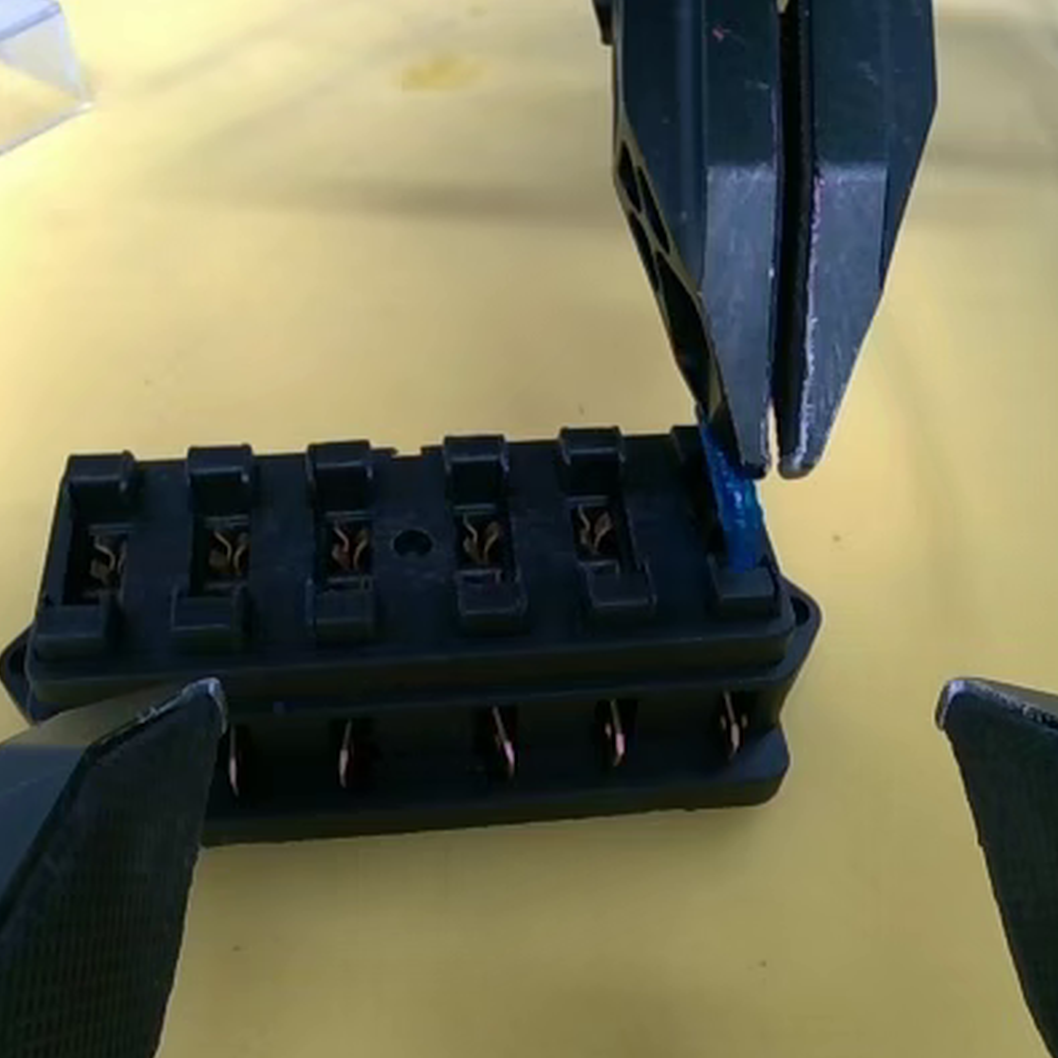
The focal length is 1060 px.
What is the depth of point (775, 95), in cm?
10.6
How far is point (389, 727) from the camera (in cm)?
13.1
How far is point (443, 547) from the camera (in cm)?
13.3
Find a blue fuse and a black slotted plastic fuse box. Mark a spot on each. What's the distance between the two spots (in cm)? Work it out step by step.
Blue fuse: at (735, 491), depth ≈ 12.7 cm
Black slotted plastic fuse box: at (478, 630), depth ≈ 12.4 cm
Offset across the image ≈ 3.5 cm
Depth offset = 12.7 - 12.4 = 0.3 cm
Distance = √(offset across the image² + depth offset²) = √(3.5² + 0.3²) = 3.5 cm
